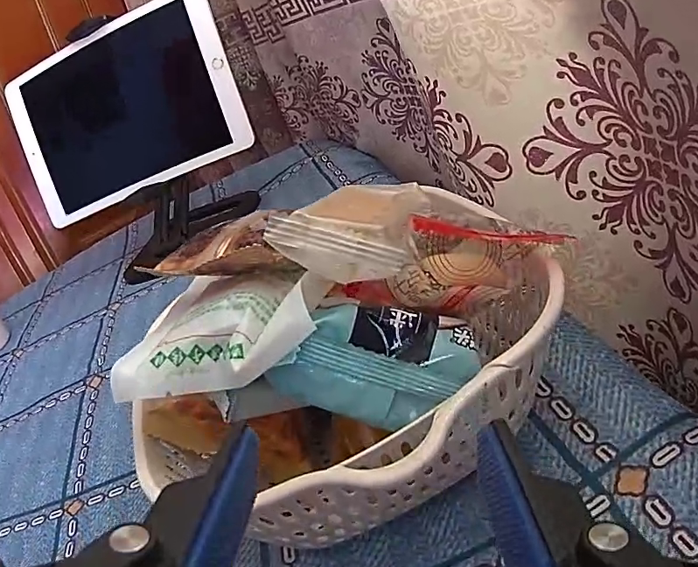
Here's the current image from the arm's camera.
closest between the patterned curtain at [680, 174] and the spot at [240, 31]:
The patterned curtain at [680, 174]
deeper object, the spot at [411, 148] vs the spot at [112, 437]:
The spot at [411, 148]
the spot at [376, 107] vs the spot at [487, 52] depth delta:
11 in
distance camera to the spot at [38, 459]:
12 in
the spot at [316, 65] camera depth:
21 in
